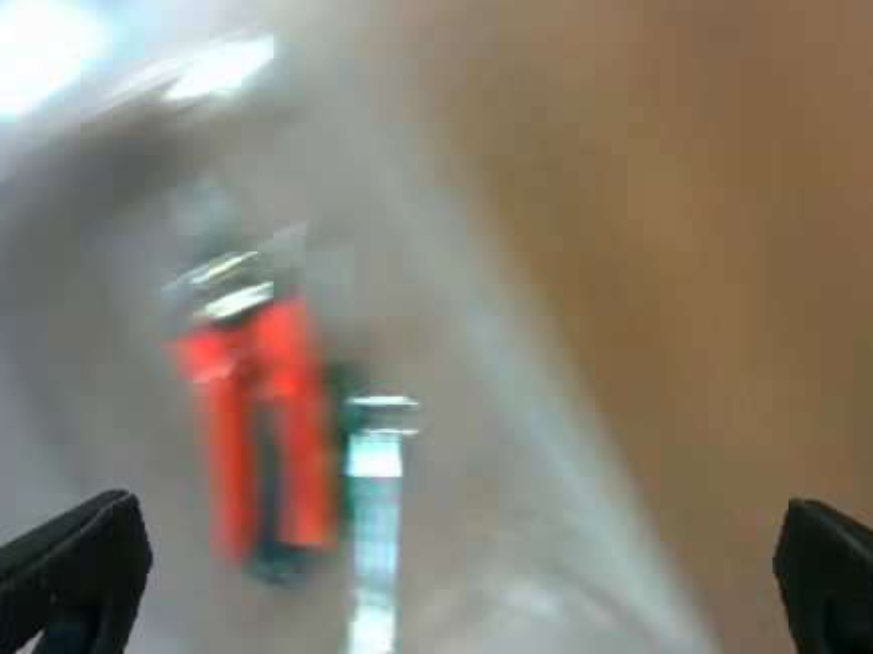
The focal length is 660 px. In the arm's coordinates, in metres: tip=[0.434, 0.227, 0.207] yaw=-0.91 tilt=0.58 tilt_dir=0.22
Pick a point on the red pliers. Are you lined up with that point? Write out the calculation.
Red pliers: at (252, 431)
Going straight down, the gripper lands at: (336, 402)
Offset right in the picture ≈ -0.037 m
Offset up in the picture ≈ -0.012 m
Picture right, in the arm's axes = (cos(yaw), sin(yaw)) = (cos(-0.91), sin(-0.91)) = (0.614, -0.790)
Picture up, in the arm's axes = (-sin(yaw), cos(yaw)) = (0.790, 0.614)
Move = offset right × picture right + offset up × picture up = -0.037 × (0.614, -0.790) + (-0.012) × (0.790, 0.614) = (-0.032, 0.022) m
Goal = tip + move = (0.434, 0.227) + (-0.032, 0.022) = (0.402, 0.249) m
Length of the move = √((-0.032)² + 0.022²) = 0.039 m
Lined up (within 0.02 m)? 0.039 ≥ 0.02, so no
